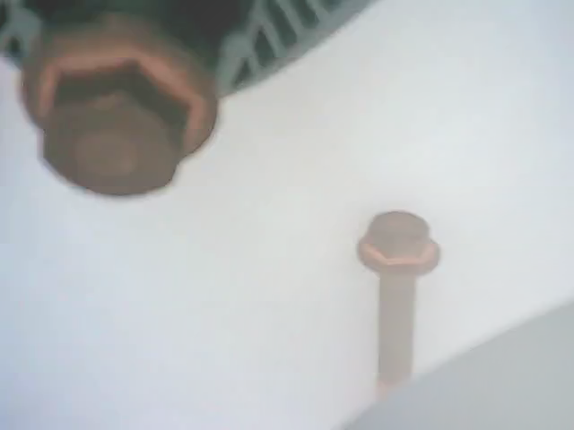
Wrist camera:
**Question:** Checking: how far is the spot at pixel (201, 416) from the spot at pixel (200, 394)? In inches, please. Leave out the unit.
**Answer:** 0.4

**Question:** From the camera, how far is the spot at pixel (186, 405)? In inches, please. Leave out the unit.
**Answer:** 7.7

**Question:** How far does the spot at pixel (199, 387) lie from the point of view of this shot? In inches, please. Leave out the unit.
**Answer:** 7.9

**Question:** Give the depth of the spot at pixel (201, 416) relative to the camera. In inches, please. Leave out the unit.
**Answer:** 7.6

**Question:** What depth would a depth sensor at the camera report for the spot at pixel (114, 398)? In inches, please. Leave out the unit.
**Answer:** 7.5

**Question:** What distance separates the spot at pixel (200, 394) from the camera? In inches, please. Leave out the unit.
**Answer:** 7.9

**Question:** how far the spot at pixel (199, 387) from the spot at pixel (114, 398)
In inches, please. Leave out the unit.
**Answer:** 1.5

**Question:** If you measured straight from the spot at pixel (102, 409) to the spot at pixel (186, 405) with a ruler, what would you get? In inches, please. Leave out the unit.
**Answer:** 1.5

